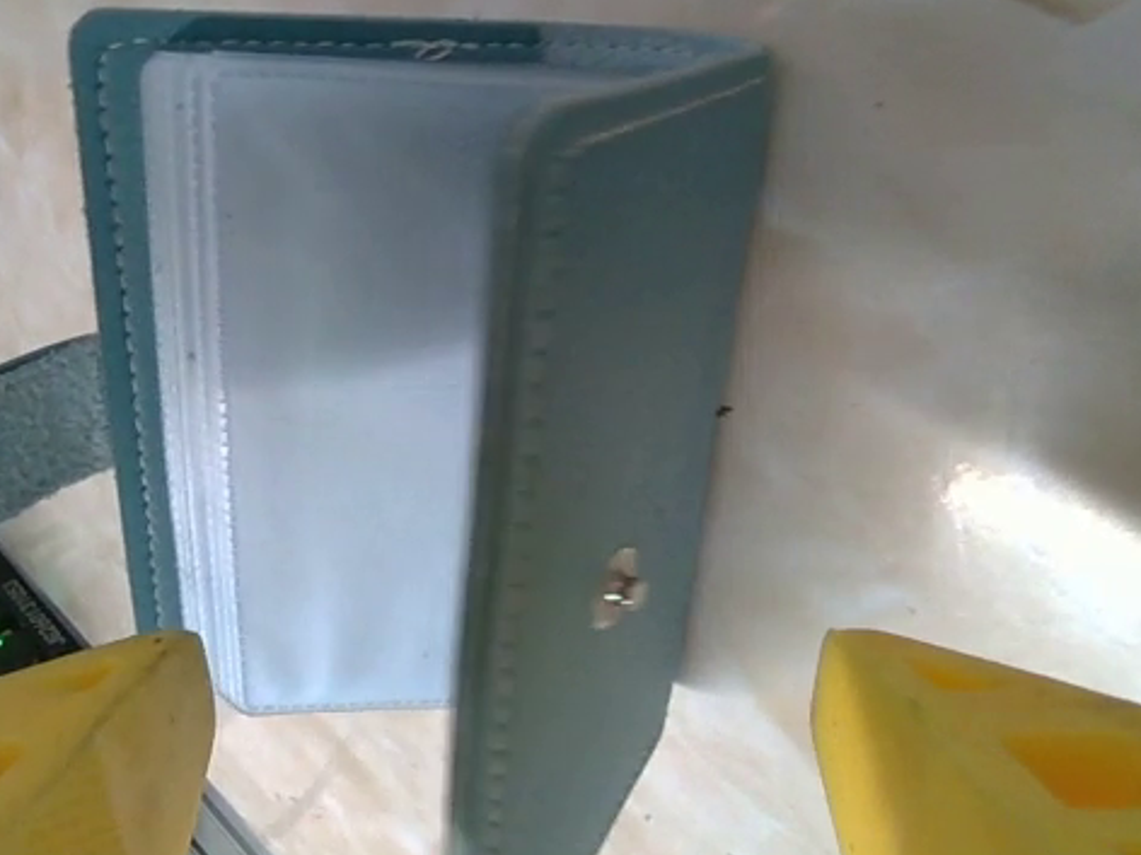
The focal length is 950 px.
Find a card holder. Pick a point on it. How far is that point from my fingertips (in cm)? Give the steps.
Where the fingertips would meet: pixel (514, 676), depth ≈ 9.3 cm
Card holder: pixel (419, 264), depth ≈ 11.1 cm
Forward = object depth − fingertip depth = 11.1 − 9.3 = 1.8 cm
Right of the fingertips ≈ -1.1 cm
Down from the fingertips ≈ -4.1 cm
Total distance = √(forward² + right² + down²) = √(1.8² + (-1.1)² + (-4.1)²) = 4.6 cm
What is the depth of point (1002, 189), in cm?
10.4
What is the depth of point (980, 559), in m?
0.12
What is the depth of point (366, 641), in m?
0.14
